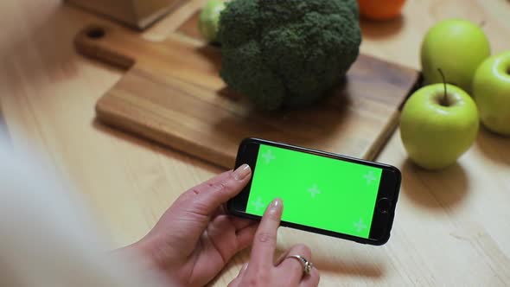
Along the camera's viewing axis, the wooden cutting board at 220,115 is 32.1in out.
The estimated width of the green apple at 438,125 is 3.2in.
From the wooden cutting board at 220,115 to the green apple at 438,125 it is 8.9in.
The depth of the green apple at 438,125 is 28.3in.
